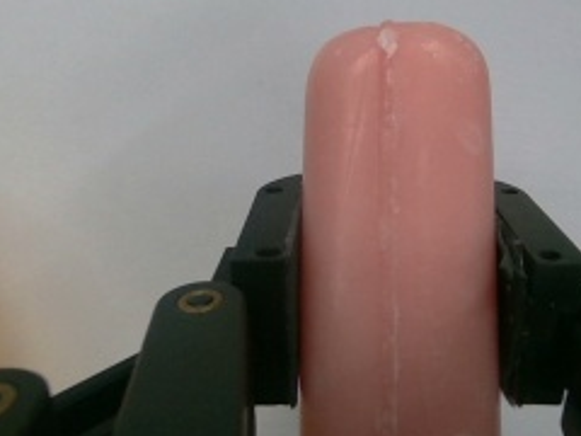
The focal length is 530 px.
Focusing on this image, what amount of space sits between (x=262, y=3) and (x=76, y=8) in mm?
73

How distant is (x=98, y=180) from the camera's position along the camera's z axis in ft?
0.651

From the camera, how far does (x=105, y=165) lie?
200 millimetres

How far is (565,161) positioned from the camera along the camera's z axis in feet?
0.614

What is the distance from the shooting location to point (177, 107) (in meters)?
0.205

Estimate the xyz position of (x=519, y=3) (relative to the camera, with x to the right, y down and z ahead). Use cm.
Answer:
(9.4, -8.8, 20.8)

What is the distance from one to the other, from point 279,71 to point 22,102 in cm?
9.6

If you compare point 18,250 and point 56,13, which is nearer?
point 18,250

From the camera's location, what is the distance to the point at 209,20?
0.215 metres

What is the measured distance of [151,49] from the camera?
0.699 feet

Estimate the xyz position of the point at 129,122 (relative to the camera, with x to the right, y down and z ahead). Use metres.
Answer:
(-0.059, -0.035, 0.205)

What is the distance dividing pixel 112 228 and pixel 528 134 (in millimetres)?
156

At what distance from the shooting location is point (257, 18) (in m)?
0.214

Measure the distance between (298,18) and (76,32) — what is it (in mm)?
87

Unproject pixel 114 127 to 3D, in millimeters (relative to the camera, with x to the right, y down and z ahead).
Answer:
(-64, -33, 204)

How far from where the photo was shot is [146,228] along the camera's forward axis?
0.628ft

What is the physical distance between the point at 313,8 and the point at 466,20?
6.2 centimetres

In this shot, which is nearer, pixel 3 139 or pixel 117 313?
pixel 117 313

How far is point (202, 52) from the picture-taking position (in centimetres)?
21.1

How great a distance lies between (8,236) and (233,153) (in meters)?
0.083

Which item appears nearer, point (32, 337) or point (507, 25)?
point (32, 337)
